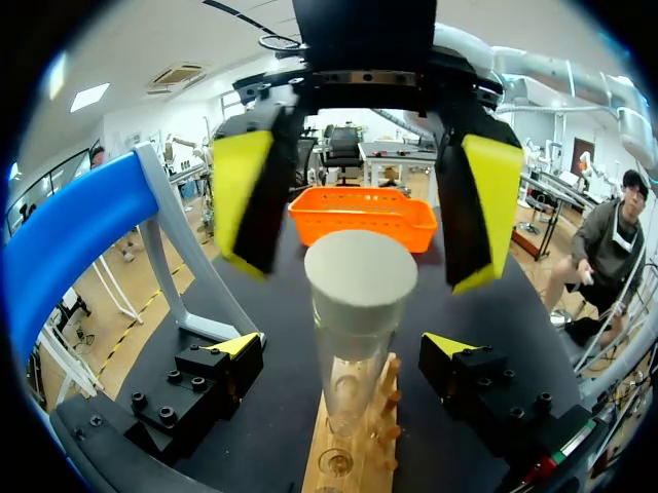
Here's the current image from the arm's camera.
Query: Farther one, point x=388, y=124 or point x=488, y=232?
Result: point x=388, y=124
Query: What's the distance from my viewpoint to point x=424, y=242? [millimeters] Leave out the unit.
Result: 405
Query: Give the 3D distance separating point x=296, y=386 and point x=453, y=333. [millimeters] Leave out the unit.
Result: 218
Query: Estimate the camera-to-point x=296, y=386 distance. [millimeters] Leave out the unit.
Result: 215
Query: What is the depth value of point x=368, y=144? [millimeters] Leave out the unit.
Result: 2325
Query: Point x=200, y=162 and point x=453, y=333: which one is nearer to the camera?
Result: point x=453, y=333
